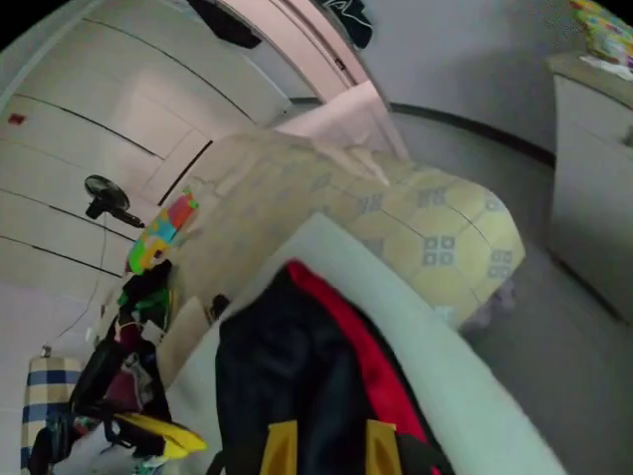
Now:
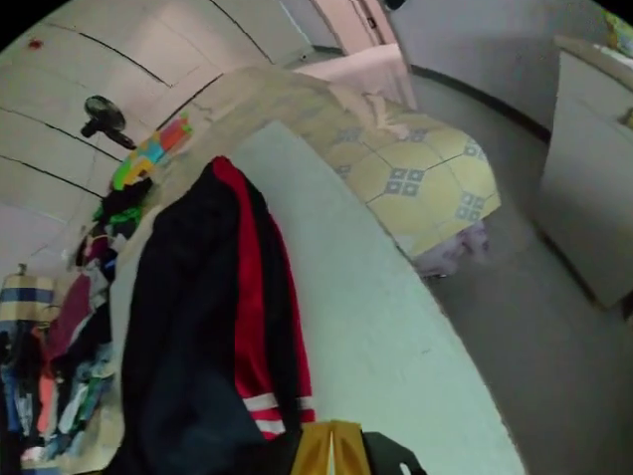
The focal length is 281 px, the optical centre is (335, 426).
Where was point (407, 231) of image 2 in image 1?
[449, 301]
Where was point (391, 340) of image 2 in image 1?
[507, 470]
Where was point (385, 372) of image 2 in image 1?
out of view
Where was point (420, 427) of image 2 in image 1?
out of view
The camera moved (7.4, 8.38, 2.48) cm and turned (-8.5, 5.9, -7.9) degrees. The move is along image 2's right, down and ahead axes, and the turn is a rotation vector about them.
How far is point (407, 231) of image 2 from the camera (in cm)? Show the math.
Same point in image 1: (449, 301)
Lens distortion: too large to triangulate
Estimated depth ≈ 45.4 cm
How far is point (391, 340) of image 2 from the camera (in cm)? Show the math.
Same point in image 1: (507, 470)
Lens distortion: too large to triangulate
Estimated depth ≈ 19.5 cm
